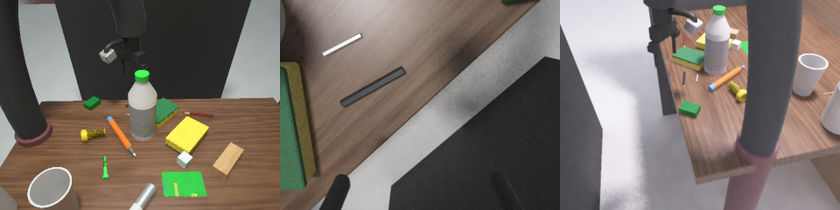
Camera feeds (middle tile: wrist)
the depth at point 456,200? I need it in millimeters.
612
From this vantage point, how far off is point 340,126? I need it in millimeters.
182
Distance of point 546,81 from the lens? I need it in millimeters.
699
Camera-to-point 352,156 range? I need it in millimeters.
192
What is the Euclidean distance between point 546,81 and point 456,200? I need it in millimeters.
441
